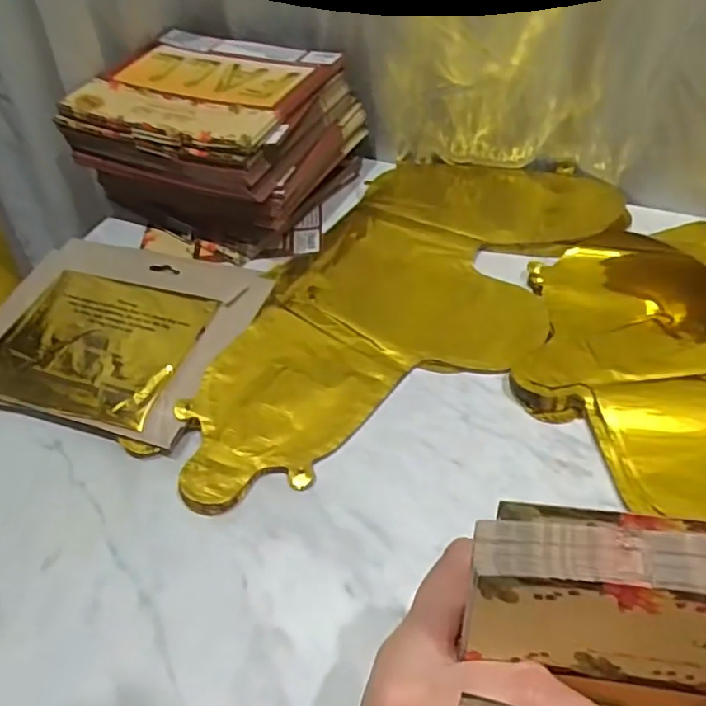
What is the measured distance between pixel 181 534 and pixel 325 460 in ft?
0.313

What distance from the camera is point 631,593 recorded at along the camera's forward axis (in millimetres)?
173

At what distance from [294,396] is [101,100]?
1.026 feet

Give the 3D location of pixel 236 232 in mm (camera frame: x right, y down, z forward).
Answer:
(-99, -102, 533)

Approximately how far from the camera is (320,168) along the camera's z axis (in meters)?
0.541

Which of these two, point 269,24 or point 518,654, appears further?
point 269,24

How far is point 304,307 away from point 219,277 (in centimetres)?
8.0

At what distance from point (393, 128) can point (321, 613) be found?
0.446m

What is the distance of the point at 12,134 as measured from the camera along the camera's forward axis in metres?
0.586

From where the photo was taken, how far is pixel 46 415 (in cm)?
41.8

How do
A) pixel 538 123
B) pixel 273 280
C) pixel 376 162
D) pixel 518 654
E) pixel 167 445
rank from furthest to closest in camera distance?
pixel 376 162 → pixel 538 123 → pixel 273 280 → pixel 167 445 → pixel 518 654

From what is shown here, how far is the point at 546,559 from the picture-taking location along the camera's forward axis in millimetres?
176

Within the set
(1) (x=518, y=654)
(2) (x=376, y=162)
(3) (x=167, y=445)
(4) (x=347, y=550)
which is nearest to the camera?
(1) (x=518, y=654)

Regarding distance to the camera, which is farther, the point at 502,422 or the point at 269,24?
the point at 269,24

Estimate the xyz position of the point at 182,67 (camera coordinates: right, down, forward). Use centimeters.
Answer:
(-15.3, -25.7, 56.2)

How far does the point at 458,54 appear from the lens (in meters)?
0.519

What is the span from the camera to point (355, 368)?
1.451ft

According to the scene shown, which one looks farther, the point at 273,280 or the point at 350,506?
the point at 273,280

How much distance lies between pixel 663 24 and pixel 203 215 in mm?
386

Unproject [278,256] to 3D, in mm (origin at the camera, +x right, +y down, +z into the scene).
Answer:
(-64, -83, 536)

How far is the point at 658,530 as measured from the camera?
0.179 meters

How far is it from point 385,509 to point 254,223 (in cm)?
26.7

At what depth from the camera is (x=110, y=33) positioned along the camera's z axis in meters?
0.555
